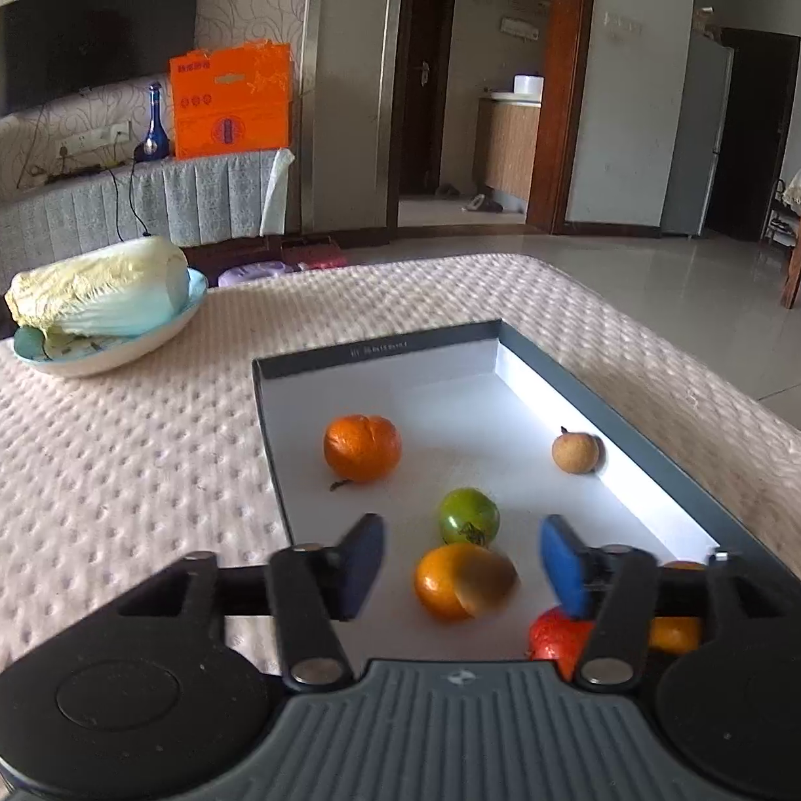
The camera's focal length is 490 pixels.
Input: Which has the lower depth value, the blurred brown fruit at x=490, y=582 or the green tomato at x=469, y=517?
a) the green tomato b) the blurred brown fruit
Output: b
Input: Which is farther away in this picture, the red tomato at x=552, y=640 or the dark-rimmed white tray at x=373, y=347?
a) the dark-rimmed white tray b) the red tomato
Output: a
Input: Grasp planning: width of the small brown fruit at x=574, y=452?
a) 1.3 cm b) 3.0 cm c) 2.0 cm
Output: b
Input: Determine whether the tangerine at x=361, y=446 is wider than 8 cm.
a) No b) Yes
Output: a
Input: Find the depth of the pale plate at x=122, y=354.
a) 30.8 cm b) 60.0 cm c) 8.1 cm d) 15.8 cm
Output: a
